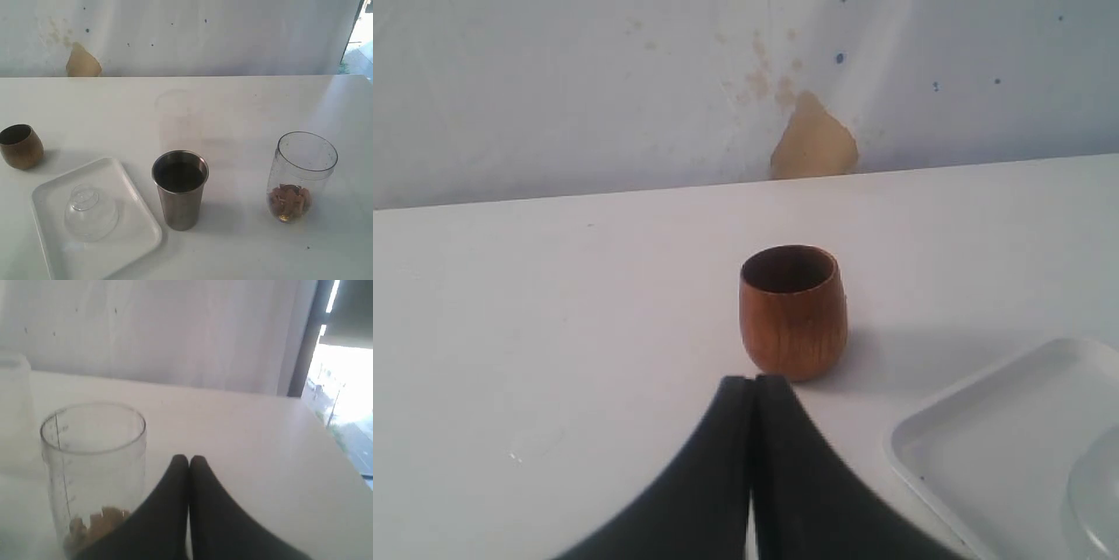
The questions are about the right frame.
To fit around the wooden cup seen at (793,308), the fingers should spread 2.9 in.
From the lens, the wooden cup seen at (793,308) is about 14.2 in away.
